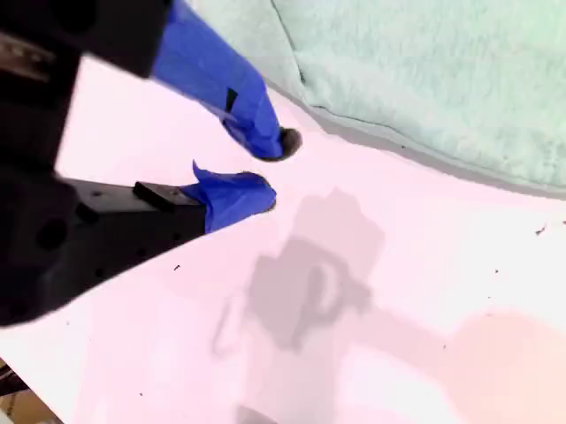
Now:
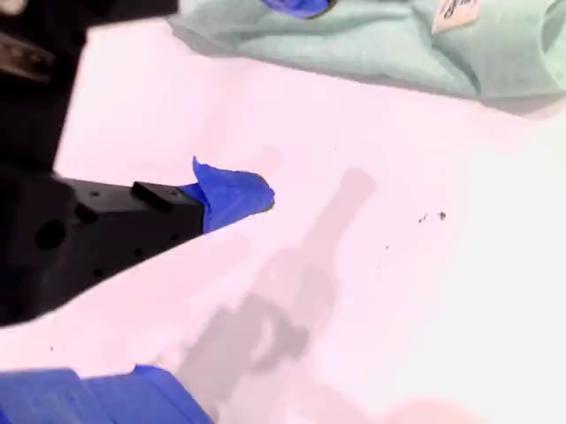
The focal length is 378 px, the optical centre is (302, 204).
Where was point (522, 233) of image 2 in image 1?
out of view
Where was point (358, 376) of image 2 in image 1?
out of view
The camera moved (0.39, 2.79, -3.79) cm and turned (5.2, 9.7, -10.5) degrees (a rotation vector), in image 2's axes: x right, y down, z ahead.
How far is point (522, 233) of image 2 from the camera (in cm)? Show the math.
In image 1: out of view, so can't triangulate
Estimated depth ≈ 15.1 cm
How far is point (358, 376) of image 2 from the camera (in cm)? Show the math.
In image 1: out of view, so can't triangulate
Estimated depth ≈ 15.0 cm
